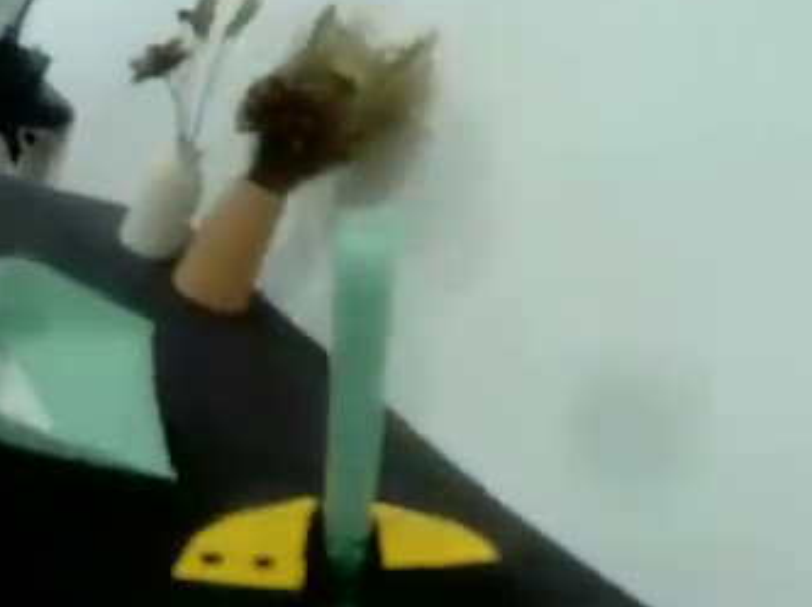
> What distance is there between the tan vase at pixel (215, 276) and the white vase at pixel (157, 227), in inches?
It comes to 4.3 in.
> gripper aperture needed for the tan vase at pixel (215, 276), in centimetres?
The tan vase at pixel (215, 276): about 7.7 cm.
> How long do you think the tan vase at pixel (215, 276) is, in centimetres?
13.6 cm, roughly.
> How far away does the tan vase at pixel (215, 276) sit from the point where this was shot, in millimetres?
The camera is 513 mm from the tan vase at pixel (215, 276).
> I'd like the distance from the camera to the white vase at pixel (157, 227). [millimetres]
Somewhere near 560 mm.
